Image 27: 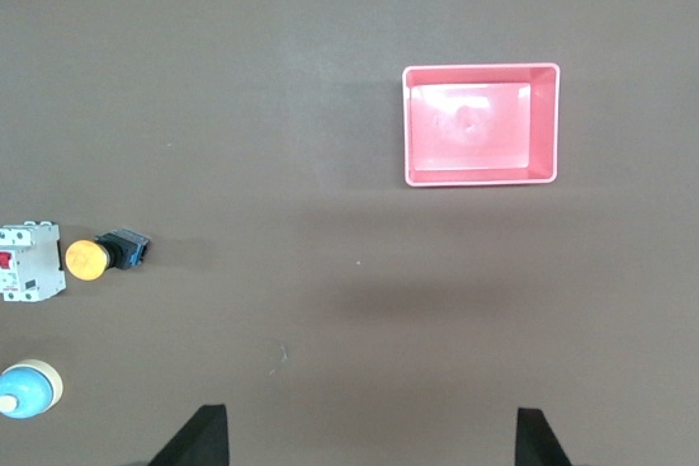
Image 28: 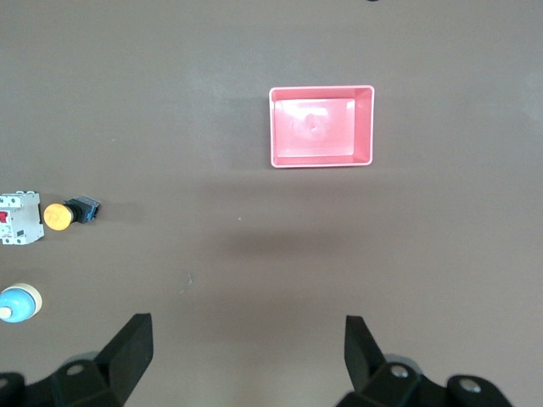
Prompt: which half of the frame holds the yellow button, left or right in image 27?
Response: left

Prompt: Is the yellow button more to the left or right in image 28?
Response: left

